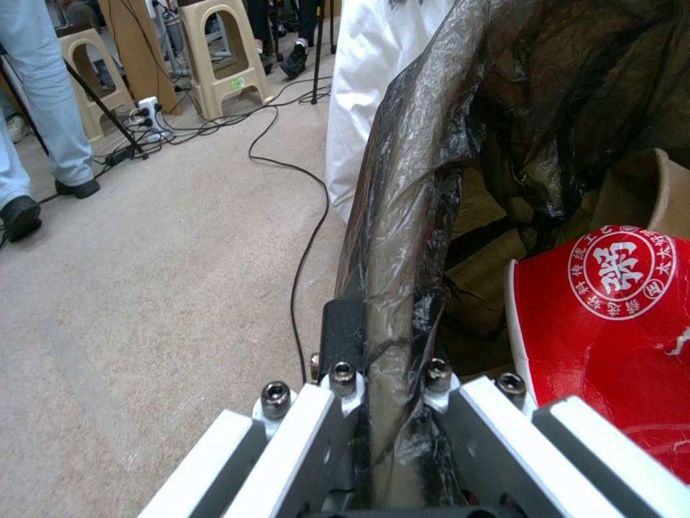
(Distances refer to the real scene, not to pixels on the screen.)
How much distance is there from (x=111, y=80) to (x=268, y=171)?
1504mm

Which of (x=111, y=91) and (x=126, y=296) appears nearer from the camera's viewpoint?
(x=126, y=296)

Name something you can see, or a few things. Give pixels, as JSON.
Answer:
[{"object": "red-and-white packet", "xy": [612, 324]}]

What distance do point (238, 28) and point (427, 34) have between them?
1.412 m

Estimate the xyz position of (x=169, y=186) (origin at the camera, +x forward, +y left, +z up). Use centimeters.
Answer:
(124.4, 61.9, 19.6)

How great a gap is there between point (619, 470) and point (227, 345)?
0.668m

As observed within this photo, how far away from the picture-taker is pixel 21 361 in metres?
0.760

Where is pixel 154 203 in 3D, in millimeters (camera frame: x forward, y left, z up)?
(1176, 634, 144)

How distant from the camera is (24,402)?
0.676 metres

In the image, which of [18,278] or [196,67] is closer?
[18,278]

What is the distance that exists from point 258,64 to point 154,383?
1379 millimetres

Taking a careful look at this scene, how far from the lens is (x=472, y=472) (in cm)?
9.1

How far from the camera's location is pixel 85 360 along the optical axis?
72.5 centimetres

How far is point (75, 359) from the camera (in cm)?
73.0

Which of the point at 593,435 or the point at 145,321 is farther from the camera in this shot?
the point at 145,321

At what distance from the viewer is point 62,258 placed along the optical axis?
1.039 m

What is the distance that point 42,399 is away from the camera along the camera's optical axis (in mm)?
673

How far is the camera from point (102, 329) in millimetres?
784
